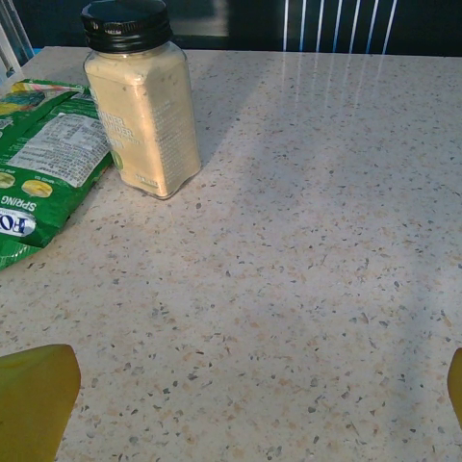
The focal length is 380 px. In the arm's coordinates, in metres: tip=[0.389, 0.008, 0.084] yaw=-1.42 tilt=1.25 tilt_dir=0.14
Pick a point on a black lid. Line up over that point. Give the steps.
Black lid: pixel (119, 26)
Going straight down, the gripper lands at: (258, 451)
Offset right in the picture ≈ -0.067 m
Offset up in the picture ≈ 0.149 m
Picture right, in the arm's axes = (cos(yaw), sin(yaw)) = (cos(-1.42), sin(-1.42)) = (0.150, -0.989)
Picture up, in the arm's axes = (-sin(yaw), cos(yaw)) = (0.989, 0.150)
Move = offset right × picture right + offset up × picture up = -0.067 × (0.150, -0.989) + 0.149 × (0.989, 0.150) = (0.137, 0.089) m
New position = tip + move = (0.389, 0.008) + (0.137, 0.089) = (0.526, 0.097) m
Distance to move = √(0.137² + 0.089²) = 0.163 m
Lined up to begin with (within 0.02 m)? 0.163 ≥ 0.02, so no
